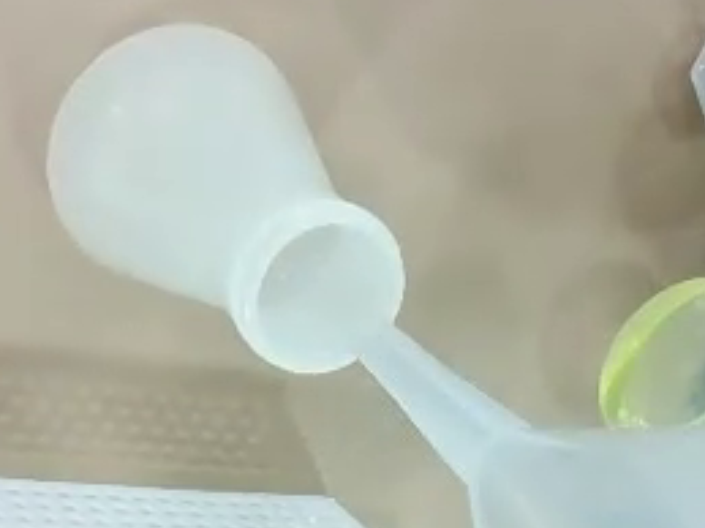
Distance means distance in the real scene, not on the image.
Prompt: For the log: distance between the spot at pixel x=499, y=191 and the spot at pixel x=466, y=12? A rough figure will do.
Response: They're about 4 inches apart.

Prompt: Can you tell if the spot at pixel x=543, y=515 is more than 12 inches away from the camera?
Response: no

Prompt: Camera distance of the spot at pixel x=477, y=240? A rough figure will do.
Response: About 19 inches.

Prompt: Judging by depth only, is the spot at pixel x=357, y=330 nearer to the viewer than the spot at pixel x=499, y=191?
Response: yes

Prompt: Along the viewing direction, how far away is the spot at pixel x=466, y=12? A rough figure will do.
Response: Approximately 17 inches.

Prompt: Estimate how far from the lens the spot at pixel x=99, y=363 is. A rough figure will do.
Response: It's about 17 inches away.

Prompt: For this image, determine the depth of the spot at pixel x=31, y=412. A rough figure will do.
Response: It's 16 inches away.

